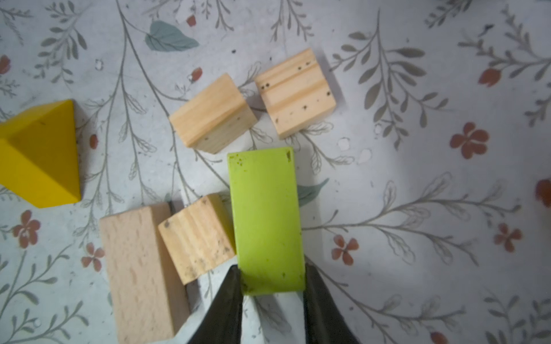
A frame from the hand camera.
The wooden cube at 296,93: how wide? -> The wooden cube at 296,93: about 29 mm.
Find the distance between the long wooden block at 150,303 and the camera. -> Looks like 92 mm.
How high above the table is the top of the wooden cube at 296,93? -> It reaches 15 mm.
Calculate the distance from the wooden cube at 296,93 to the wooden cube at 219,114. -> The distance is about 36 mm.
